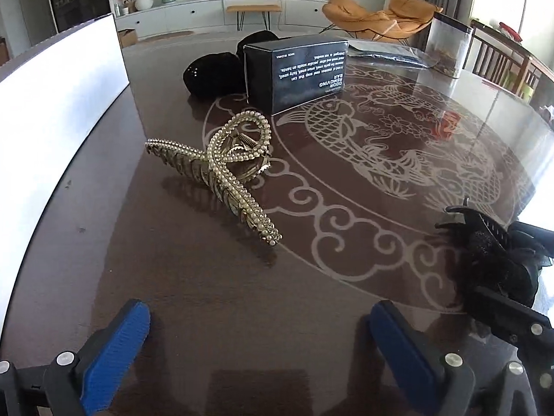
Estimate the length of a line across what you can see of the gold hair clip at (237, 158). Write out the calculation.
Real size ≈ 5.1 cm
Edge pixels: (212, 192), (267, 120)
Size in pixels = √((267 − 212)² + (192 − 120)²) = 91 px
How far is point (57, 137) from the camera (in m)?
0.160
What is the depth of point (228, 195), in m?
0.131
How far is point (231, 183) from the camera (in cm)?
12.9
